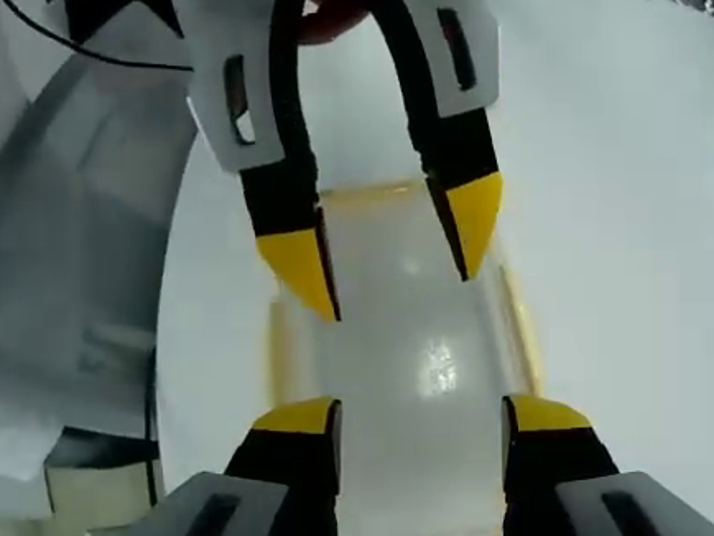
Quick one: depth of point (476, 428) in m? -> 0.186
What's the distance from my viewpoint to point (313, 96) in m? -> 0.329
I'm checking: point (625, 341) further than 0.07 metres from the camera? -> yes
How far is point (127, 290) from me, looking through this camera in m? -> 0.257
